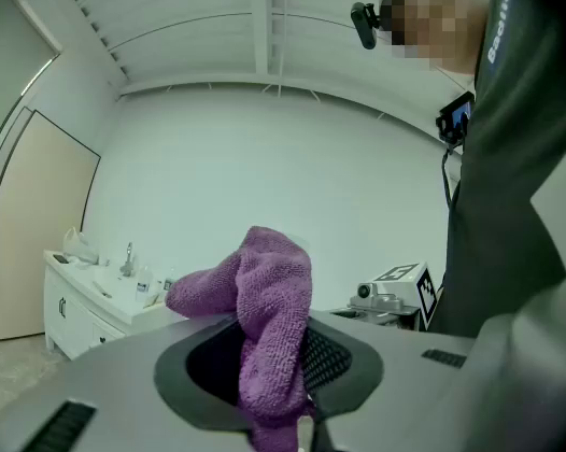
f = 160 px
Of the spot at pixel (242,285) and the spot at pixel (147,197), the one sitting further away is the spot at pixel (147,197).
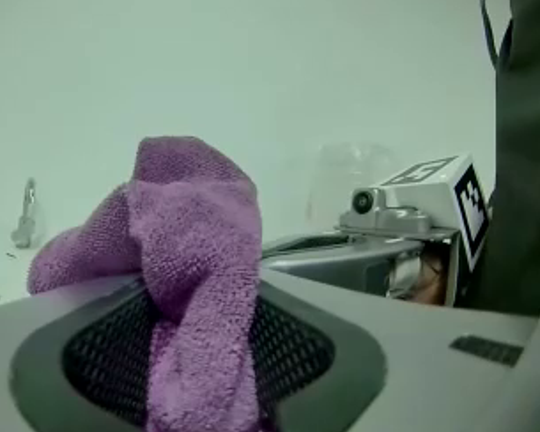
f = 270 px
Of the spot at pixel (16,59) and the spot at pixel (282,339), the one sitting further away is the spot at pixel (16,59).
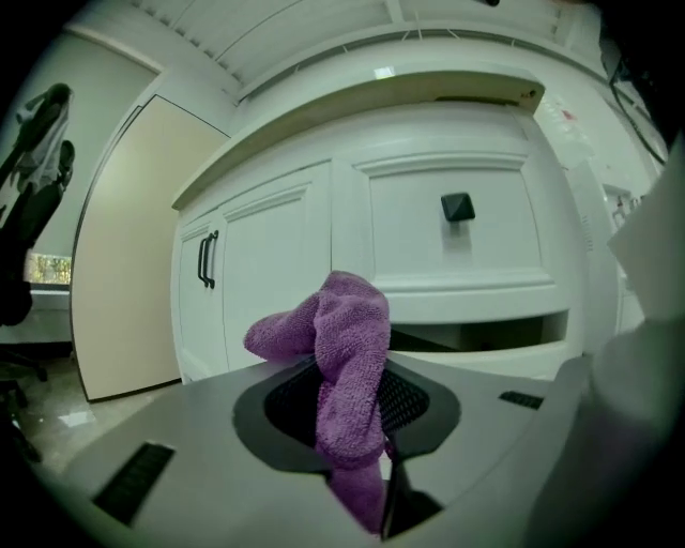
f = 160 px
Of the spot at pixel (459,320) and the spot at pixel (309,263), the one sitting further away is the spot at pixel (309,263).
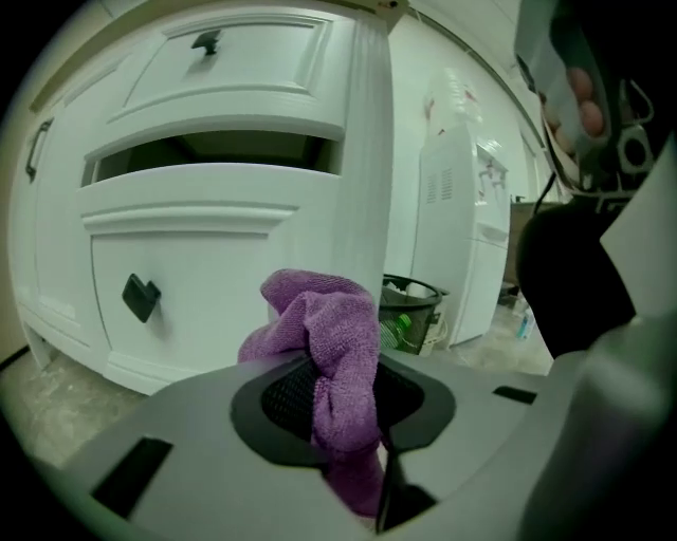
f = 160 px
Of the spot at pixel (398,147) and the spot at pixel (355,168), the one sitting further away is the spot at pixel (398,147).
